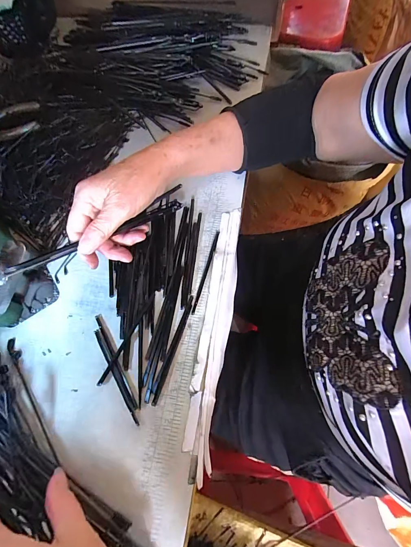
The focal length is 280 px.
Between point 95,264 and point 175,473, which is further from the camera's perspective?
point 95,264

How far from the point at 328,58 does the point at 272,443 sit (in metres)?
0.774

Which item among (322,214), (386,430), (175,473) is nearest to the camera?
(386,430)

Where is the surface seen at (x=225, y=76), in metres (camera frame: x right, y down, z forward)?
(0.029, -0.284, 0.409)

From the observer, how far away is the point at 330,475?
13.45 inches

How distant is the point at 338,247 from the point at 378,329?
0.091 meters

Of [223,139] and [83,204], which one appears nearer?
[83,204]

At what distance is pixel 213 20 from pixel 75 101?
26.0 centimetres

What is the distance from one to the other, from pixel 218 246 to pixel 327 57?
0.603 m

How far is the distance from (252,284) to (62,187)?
34.4 centimetres

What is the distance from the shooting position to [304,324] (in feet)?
0.997

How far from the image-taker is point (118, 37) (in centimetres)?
41.2

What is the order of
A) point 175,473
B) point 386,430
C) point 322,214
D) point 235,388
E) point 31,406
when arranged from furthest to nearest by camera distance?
point 322,214
point 235,388
point 31,406
point 175,473
point 386,430

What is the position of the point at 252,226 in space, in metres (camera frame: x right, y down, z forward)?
(0.135, -0.135, 0.809)

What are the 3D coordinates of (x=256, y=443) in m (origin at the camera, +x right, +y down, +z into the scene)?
(0.071, 0.238, 0.397)

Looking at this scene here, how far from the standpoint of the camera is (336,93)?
0.286 m

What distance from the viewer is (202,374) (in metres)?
0.263

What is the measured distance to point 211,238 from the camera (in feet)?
1.061

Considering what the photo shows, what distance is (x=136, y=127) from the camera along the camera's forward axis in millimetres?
385

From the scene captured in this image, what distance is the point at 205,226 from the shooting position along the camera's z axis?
0.329 m

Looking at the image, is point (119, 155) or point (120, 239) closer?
point (120, 239)

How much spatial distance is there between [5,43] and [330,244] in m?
0.555

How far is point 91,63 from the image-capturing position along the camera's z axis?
39.4cm
